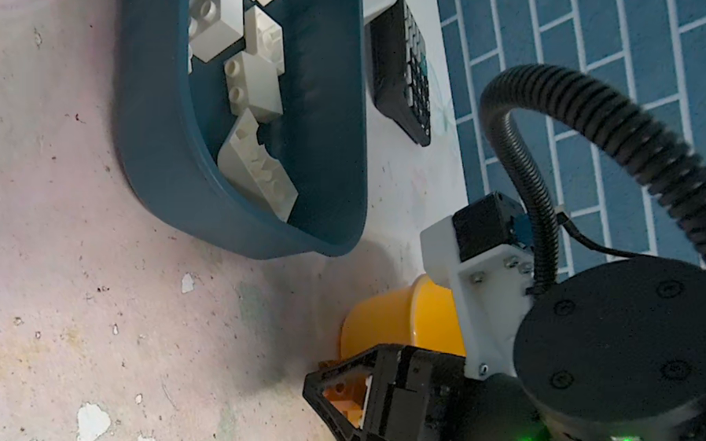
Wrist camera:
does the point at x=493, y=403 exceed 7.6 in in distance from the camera Yes
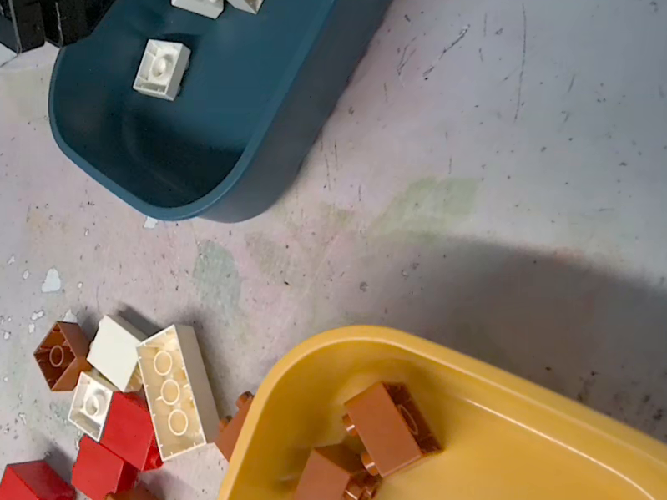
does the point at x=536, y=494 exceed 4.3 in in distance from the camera Yes
